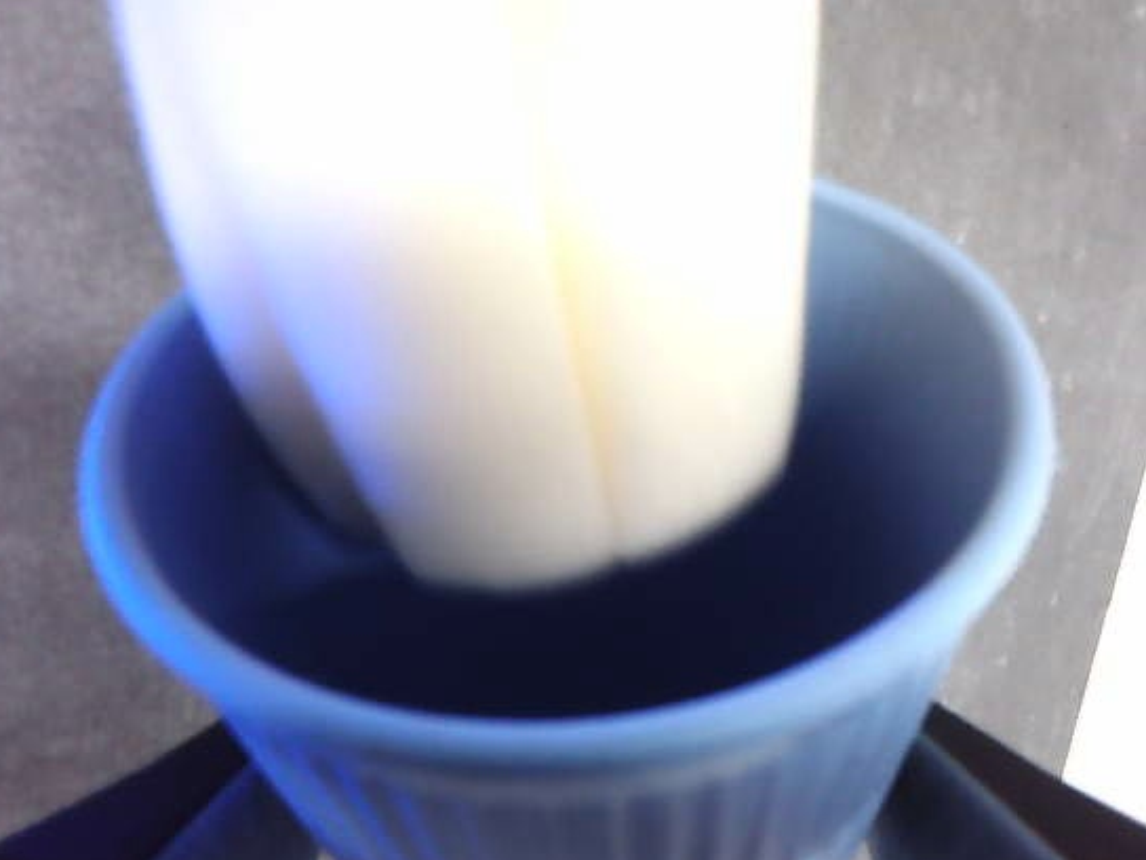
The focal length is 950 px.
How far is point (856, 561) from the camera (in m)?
0.106
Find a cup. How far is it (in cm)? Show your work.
Location: (656, 747)
Opposite edges: (209, 699), (1025, 549)
Size in the image = sqrt((1025 - 209)^2 + (699 - 549)^2) = 830 px
Real size ≈ 5.4 cm
Depth = focal length * real size / size in the image = 950 * 5.4 / 830 = 6.2 cm
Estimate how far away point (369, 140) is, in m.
0.069
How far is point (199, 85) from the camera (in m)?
0.069
